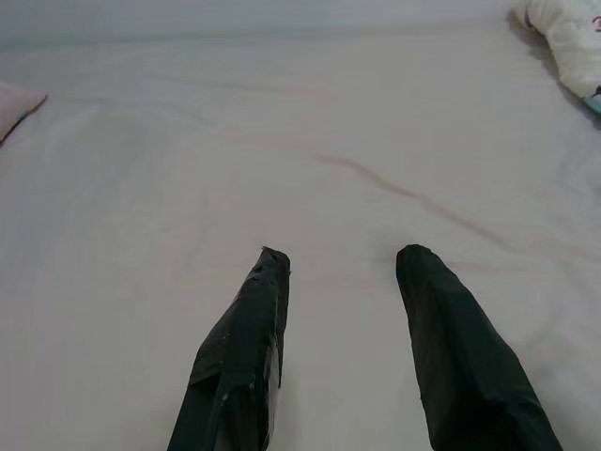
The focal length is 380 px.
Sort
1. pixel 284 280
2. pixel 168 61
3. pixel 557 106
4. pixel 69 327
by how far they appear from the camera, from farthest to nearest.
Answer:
pixel 168 61 → pixel 557 106 → pixel 69 327 → pixel 284 280

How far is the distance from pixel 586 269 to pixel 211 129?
53.5 centimetres

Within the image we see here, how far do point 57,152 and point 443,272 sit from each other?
66.2cm

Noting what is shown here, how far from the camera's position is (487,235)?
17.79 inches

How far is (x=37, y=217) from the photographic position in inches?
19.71

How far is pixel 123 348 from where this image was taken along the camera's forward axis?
1.247ft

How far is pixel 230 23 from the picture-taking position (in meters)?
0.83

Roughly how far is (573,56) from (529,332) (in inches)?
19.61

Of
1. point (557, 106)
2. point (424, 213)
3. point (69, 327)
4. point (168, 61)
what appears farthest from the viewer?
point (168, 61)

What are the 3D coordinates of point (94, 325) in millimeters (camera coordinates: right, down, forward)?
(-220, 106, 397)

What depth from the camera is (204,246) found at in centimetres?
45.7

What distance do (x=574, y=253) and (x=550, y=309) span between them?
86 mm

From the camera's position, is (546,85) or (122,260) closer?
(122,260)

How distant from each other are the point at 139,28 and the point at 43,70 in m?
0.22

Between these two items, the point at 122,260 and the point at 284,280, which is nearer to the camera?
the point at 284,280

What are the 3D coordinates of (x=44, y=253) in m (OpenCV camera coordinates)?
(-0.316, 0.035, 0.461)

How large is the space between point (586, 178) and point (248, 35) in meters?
0.69

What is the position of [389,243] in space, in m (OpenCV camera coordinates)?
(0.099, 0.023, 0.451)

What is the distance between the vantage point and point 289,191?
512mm

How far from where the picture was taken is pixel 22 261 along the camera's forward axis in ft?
1.50

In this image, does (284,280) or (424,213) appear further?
(424,213)

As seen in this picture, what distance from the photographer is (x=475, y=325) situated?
70mm

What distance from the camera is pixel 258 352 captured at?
0.07 meters
